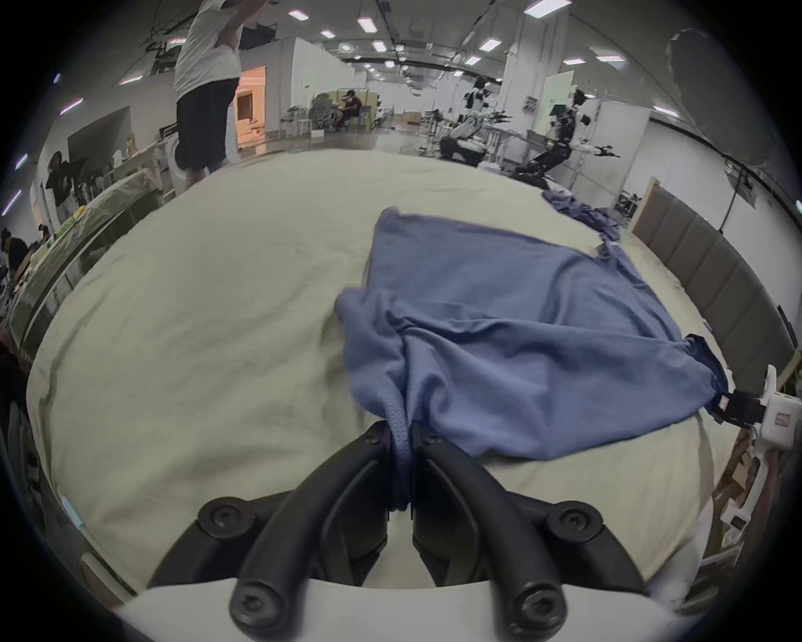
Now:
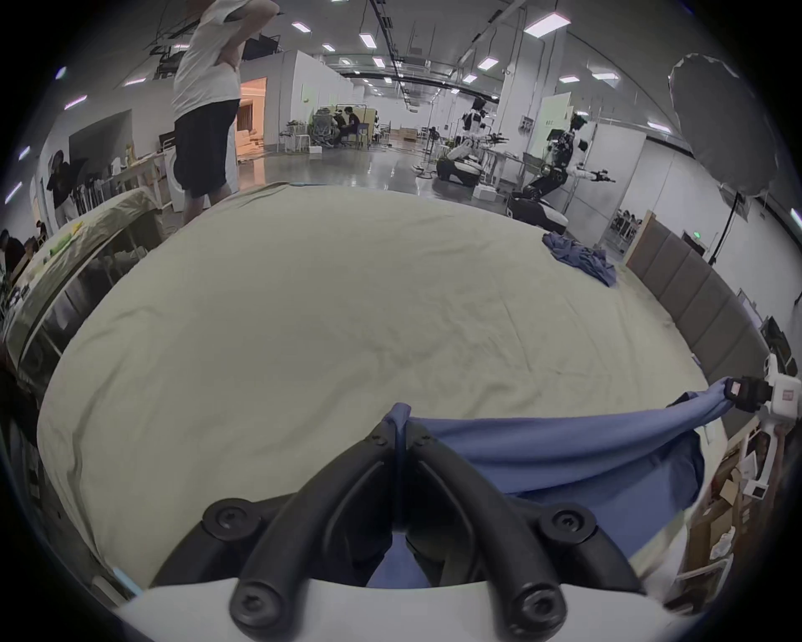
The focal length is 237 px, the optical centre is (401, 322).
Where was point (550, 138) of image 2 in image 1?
[553, 113]
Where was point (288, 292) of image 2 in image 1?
[272, 217]
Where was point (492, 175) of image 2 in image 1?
[496, 154]
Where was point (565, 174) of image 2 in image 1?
[569, 149]
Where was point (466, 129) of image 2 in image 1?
[469, 108]
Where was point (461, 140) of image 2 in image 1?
[464, 118]
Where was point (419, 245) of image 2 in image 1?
[409, 185]
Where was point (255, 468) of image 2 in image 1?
[200, 353]
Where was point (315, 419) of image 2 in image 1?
[274, 305]
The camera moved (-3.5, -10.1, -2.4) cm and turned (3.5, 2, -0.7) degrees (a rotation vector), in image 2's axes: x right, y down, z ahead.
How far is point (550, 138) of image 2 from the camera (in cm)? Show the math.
Match in image 1: (553, 113)
Lens distortion: too large to triangulate
Depth by eye ≈ 173.2 cm
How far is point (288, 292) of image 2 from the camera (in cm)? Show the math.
Match in image 1: (272, 217)
Lens distortion: too large to triangulate
Depth by eye ≈ 33.5 cm
